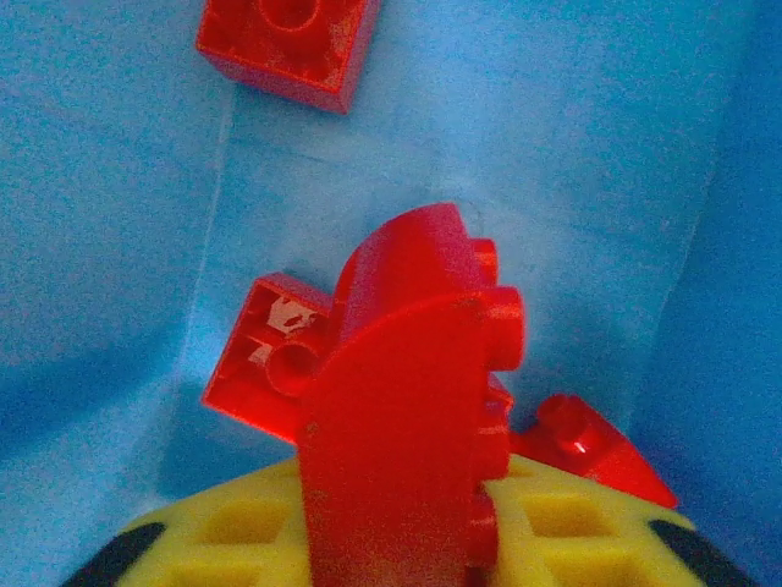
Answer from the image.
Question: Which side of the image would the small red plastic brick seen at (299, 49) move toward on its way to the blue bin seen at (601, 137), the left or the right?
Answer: Right

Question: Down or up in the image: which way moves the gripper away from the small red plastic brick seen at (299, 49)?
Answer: Down

